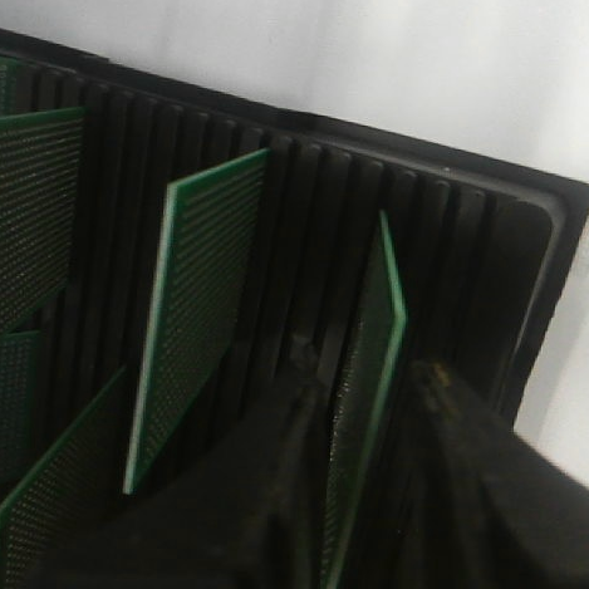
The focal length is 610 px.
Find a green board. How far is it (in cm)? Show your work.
Location: (359, 443)
Opposite edges: (322, 554), (395, 258)
Size in the image = √((395 - 322)² + (554 - 258)²) = 305 px
True size ≈ 5.6 cm
Depth = focal length · true size / size in the image = 610 · 5.6 / 305 = 11.2 cm
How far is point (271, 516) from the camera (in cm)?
6.7
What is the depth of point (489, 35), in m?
0.184
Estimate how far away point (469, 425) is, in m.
0.094
